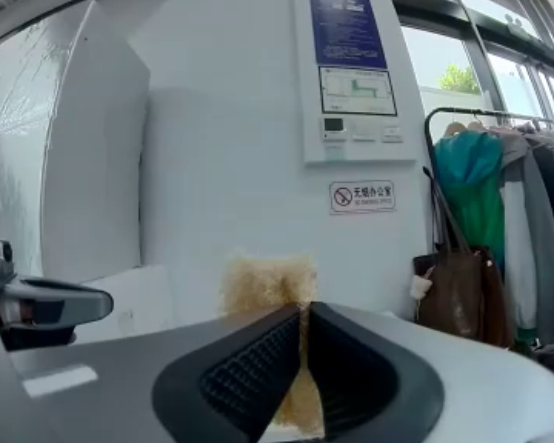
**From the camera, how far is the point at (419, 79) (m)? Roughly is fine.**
1.14 m

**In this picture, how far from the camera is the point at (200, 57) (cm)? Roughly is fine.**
78 cm

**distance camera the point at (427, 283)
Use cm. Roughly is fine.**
66 cm

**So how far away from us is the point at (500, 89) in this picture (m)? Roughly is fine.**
1.01 m

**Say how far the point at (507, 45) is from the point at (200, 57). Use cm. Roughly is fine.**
246 cm

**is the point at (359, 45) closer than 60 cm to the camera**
no

